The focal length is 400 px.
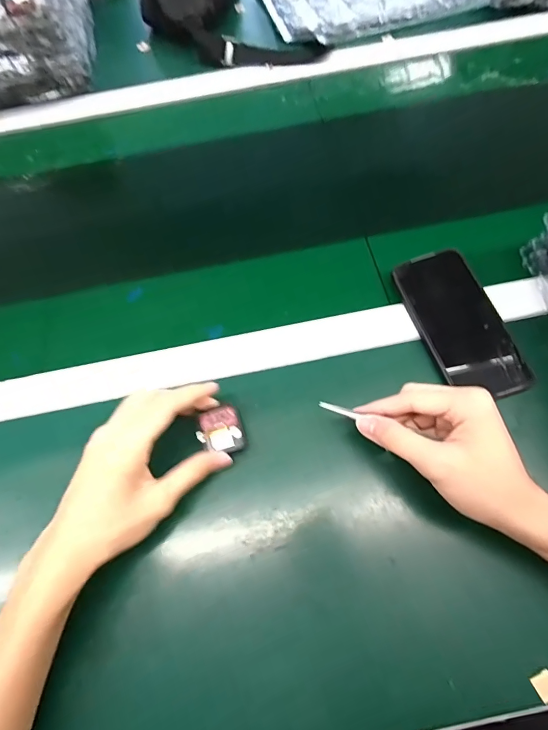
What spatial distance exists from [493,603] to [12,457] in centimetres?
66.0

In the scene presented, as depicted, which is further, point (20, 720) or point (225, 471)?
point (225, 471)

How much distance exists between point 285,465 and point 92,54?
69.7 centimetres

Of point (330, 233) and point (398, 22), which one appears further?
point (330, 233)

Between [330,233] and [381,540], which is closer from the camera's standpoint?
[381,540]

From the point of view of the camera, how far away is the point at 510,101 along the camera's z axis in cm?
95.5

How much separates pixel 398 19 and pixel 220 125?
324mm

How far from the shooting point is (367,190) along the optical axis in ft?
4.157

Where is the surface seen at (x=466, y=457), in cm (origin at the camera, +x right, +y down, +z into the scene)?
(14.0, 6.8, 29.3)

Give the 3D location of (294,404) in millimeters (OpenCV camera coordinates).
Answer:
(22, 42, 418)

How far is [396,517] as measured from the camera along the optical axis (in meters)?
0.392

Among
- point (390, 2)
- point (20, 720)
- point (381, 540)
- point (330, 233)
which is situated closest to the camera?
point (20, 720)

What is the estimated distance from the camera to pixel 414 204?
1254 millimetres

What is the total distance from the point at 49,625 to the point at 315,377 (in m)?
0.297

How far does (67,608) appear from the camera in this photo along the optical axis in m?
0.284

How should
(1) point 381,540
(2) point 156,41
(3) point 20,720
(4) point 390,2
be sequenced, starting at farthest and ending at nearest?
(2) point 156,41, (4) point 390,2, (1) point 381,540, (3) point 20,720

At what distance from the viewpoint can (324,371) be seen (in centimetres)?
42.3

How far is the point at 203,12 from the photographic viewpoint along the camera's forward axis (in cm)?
59.6

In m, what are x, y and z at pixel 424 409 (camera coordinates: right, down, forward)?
(0.116, 0.034, 0.311)

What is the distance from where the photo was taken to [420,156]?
3.804 feet

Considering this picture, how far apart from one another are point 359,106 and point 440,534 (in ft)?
2.215

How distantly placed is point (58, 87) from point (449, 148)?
97.8cm

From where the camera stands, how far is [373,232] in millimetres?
1336
